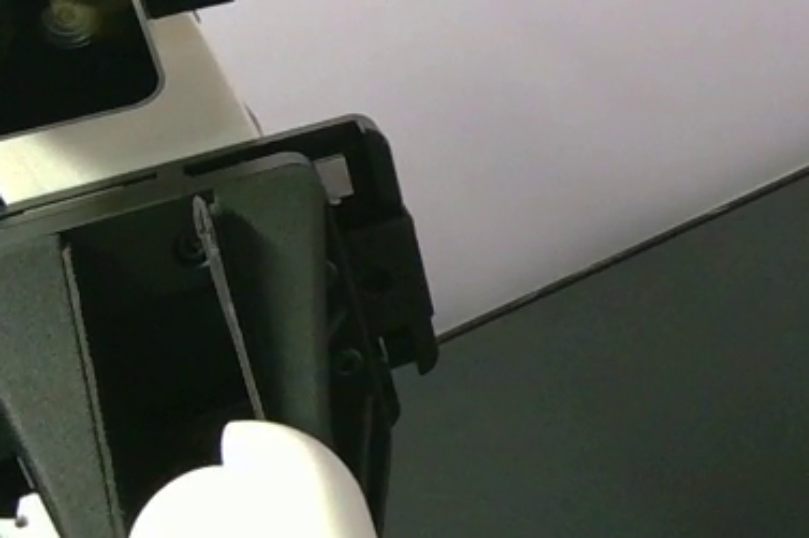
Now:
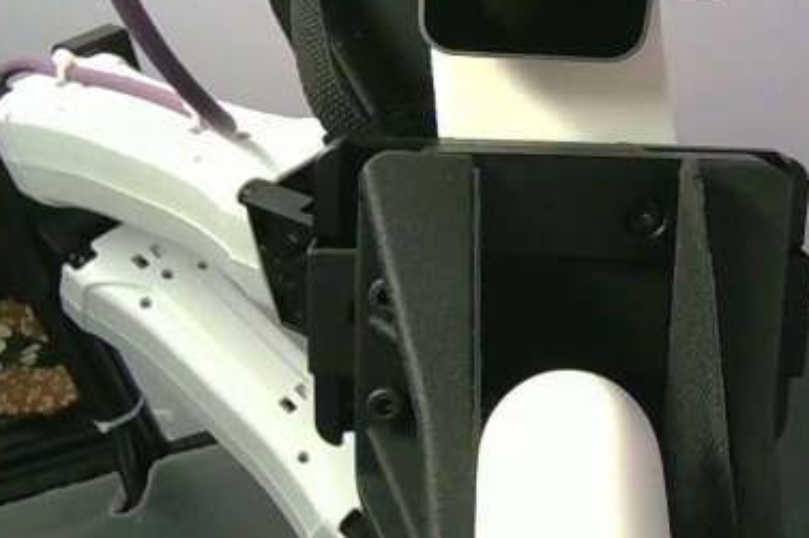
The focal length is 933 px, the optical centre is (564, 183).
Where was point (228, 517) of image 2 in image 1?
out of view
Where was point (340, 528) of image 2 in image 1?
out of view
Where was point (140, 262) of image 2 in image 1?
out of view
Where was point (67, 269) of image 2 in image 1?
out of view
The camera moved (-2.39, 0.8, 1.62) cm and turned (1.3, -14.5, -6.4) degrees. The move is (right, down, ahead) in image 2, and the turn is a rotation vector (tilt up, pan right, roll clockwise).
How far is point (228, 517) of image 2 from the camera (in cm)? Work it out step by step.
In image 1: out of view, so can't triangulate
Estimated depth ≈ 67.6 cm
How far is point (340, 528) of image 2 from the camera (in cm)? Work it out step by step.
In image 1: out of view, so can't triangulate
Estimated depth ≈ 41.9 cm
